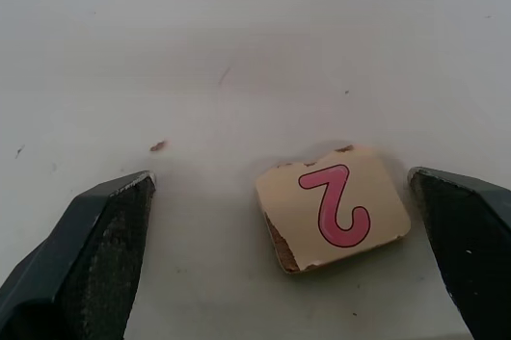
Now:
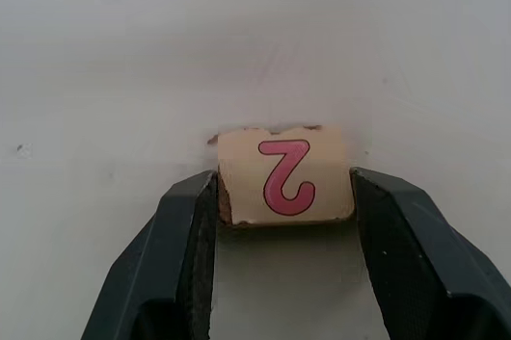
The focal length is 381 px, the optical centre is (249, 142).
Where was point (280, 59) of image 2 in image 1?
[231, 69]
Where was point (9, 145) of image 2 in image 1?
out of view
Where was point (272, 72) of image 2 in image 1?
[221, 82]
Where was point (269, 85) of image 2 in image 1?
[216, 95]
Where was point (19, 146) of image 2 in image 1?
out of view
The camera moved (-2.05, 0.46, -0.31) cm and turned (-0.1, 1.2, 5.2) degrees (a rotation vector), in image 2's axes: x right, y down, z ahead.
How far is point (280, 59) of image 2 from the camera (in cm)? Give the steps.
Same point in image 1: (231, 69)
Lens distortion: small
With the camera's turn undone = (231, 69) rotated by (0.1, -1.2, -5.2) degrees = (216, 71)
Disparity in x = 216 - 280 = -64 px
Pixels from centre = 216 - 249 = -33 px
Depth = (focal length * move right - pixels from centre * move ahead) / disparity = (381 * (-2.05) - (-33) * (-0.31)) / (-64) = (-781.05 - 10.23) / (-64) = -791.28 / (-64) = 12.4 cm
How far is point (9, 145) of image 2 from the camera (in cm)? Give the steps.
Same point in image 1: out of view, so can't triangulate
Depth: about 11.5 cm
